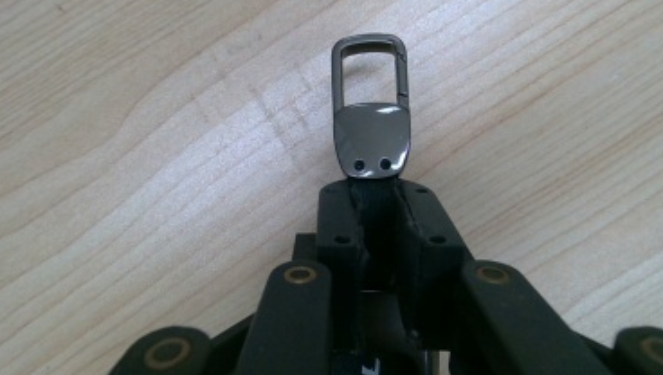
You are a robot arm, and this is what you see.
| the key clip at (368, 110) vs the spot at pixel (582, 208) nearer | The key clip at (368, 110) |
| distance from camera to the spot at pixel (127, 145) | 13.1 cm |
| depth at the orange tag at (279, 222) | Not found |
